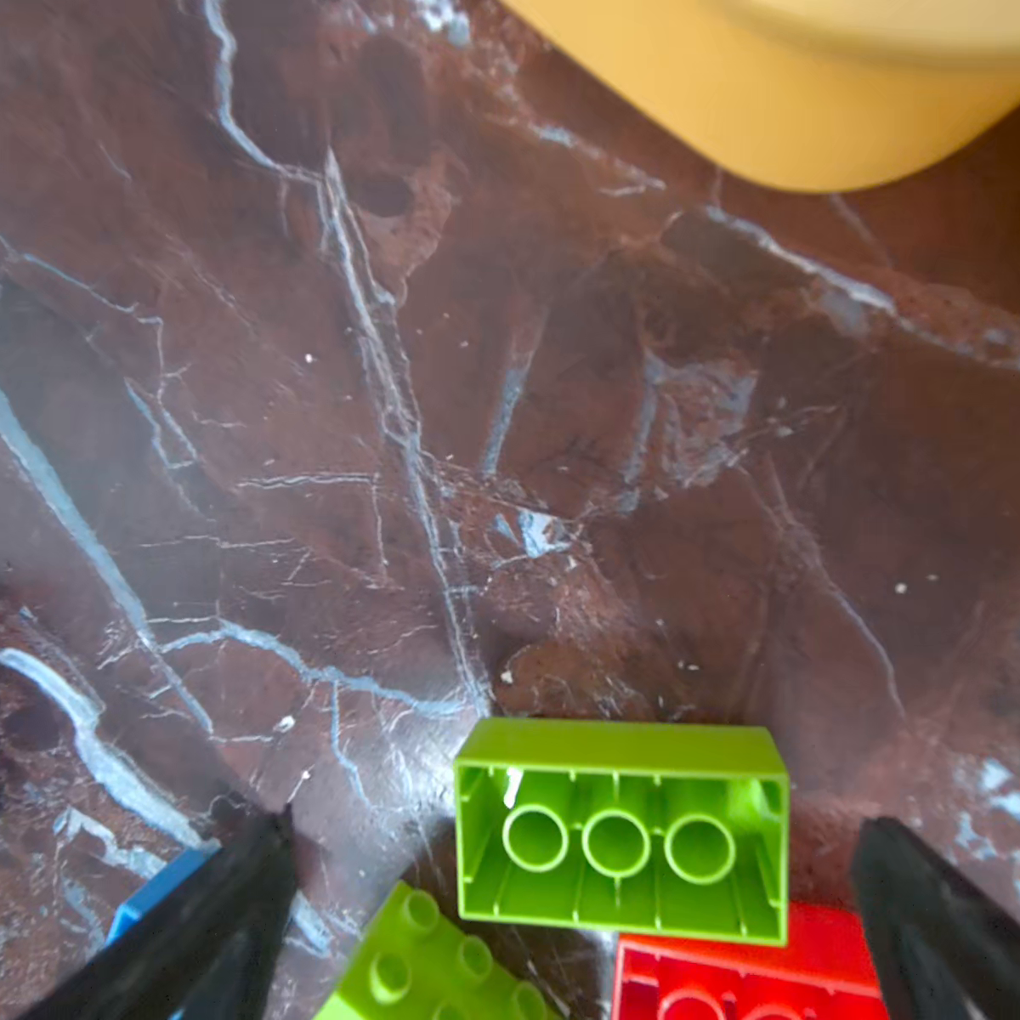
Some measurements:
**How long would the green brick located at <624, 826> be if I held it up to a ruler? A rough figure will do.**
approximately 6 cm

**Tell me the distance from the camera to the green brick located at <624, 826>. A rough figure will do.**
approximately 12 cm

